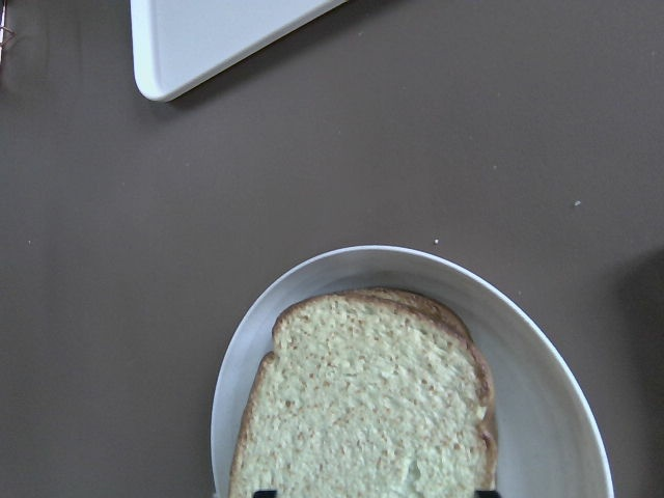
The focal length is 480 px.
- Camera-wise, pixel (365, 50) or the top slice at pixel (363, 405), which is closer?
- The top slice at pixel (363, 405).
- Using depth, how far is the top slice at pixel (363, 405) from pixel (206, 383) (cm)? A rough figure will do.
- 14 cm.
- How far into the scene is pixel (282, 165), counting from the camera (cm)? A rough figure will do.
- 30 cm.
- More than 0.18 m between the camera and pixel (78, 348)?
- Yes.
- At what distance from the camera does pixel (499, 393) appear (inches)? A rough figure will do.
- 8 in.
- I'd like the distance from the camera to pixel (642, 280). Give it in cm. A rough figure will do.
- 19 cm.
